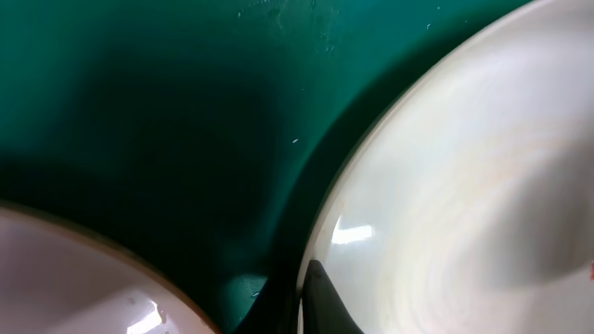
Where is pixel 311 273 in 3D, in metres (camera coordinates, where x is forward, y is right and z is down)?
(0.082, 0.004, 0.028)

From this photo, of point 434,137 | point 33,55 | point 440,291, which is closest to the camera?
point 33,55

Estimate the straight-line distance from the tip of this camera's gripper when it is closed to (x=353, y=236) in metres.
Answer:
0.022

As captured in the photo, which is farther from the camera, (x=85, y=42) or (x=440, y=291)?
(x=440, y=291)

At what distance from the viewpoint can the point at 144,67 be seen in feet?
0.235

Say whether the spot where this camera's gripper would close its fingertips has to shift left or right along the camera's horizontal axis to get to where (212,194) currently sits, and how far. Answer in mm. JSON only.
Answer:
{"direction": "left", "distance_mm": 23}

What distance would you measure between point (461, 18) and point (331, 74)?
42 mm

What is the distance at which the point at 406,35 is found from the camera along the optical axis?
8.4cm

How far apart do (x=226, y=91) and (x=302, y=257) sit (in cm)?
5.4

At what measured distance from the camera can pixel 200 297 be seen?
9.0cm

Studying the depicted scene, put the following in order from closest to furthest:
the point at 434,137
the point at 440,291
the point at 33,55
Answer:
the point at 33,55
the point at 434,137
the point at 440,291

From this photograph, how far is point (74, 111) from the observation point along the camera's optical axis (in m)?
0.071

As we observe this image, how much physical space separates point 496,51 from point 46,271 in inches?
5.30

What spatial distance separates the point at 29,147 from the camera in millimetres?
72

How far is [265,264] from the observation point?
9.3 cm

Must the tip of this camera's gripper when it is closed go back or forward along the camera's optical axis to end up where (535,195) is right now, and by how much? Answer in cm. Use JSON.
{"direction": "forward", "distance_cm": 1.9}

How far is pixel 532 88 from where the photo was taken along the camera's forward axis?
95 millimetres

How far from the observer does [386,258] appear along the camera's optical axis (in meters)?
0.105

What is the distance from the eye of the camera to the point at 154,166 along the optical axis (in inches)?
3.13

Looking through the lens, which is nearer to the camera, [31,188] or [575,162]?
[31,188]

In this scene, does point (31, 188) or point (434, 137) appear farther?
point (434, 137)

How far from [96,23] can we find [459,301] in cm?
15.3

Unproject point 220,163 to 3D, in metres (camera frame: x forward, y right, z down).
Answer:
(0.082, -0.021, -0.001)

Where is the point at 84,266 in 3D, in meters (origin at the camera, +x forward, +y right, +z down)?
(0.074, -0.053, 0.025)

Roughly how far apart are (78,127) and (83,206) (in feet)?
0.068

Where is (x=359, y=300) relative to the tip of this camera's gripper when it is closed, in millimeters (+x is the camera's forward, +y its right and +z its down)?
(11, 23, 13)
